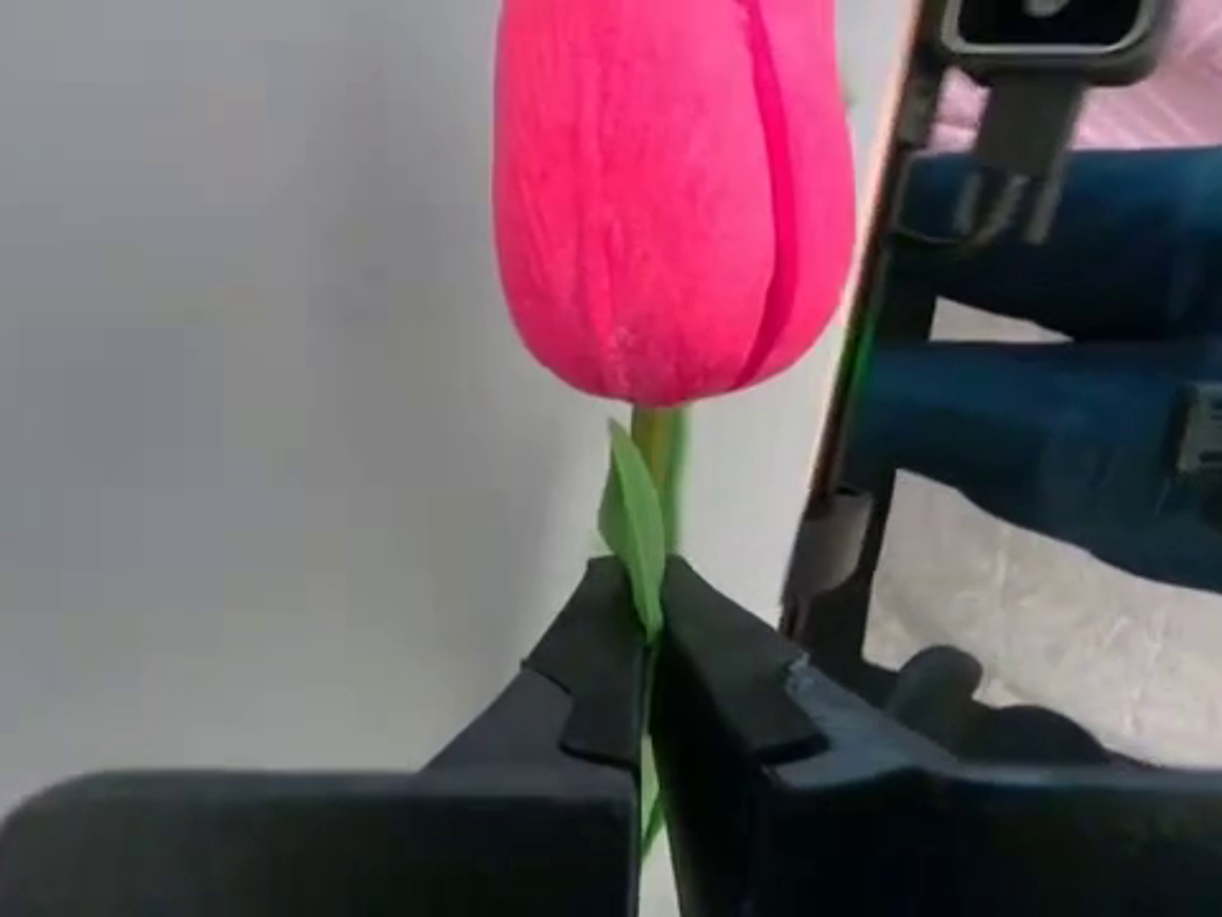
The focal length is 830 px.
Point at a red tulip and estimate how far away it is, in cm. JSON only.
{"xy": [670, 128], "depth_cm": 8.2}
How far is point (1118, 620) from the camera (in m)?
1.60
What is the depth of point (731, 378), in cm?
9.1
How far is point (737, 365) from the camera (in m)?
0.09
